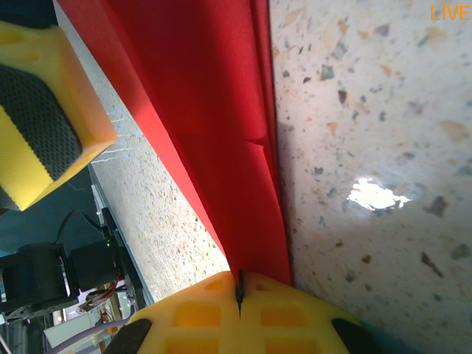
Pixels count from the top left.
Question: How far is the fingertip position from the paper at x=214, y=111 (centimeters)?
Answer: 5.6 centimetres

